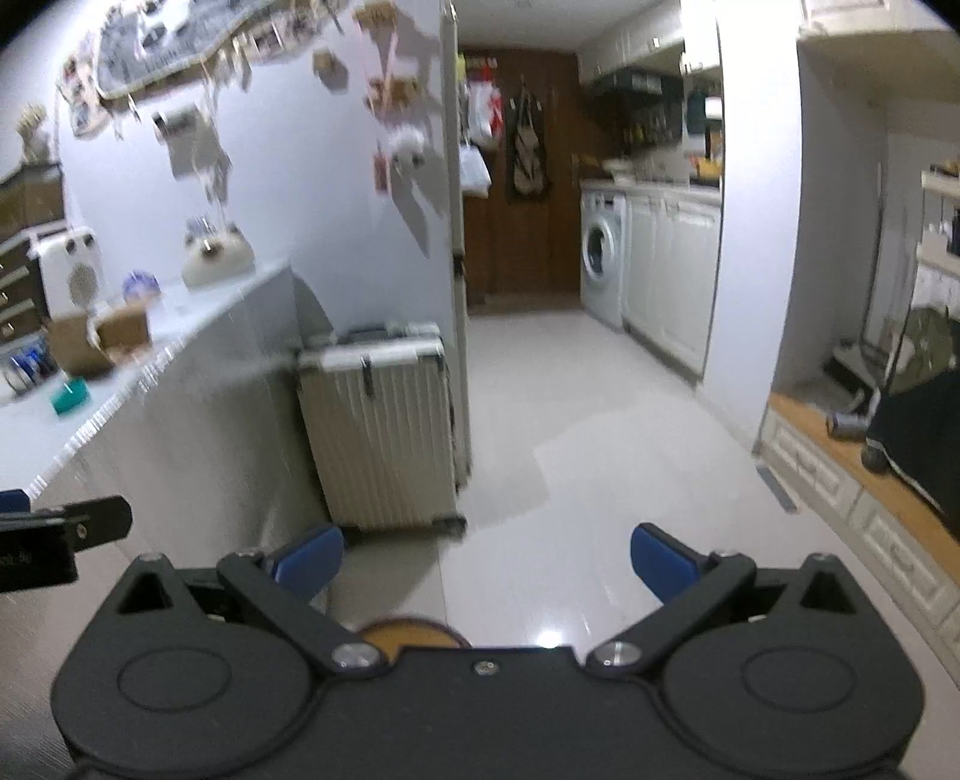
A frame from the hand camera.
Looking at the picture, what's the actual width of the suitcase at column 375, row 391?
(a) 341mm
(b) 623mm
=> a
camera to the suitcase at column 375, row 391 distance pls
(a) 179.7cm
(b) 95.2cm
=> b
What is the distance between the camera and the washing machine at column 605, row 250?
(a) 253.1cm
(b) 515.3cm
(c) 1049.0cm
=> a
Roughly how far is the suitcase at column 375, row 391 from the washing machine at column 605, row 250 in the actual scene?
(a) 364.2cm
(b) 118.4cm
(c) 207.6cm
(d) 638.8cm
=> c
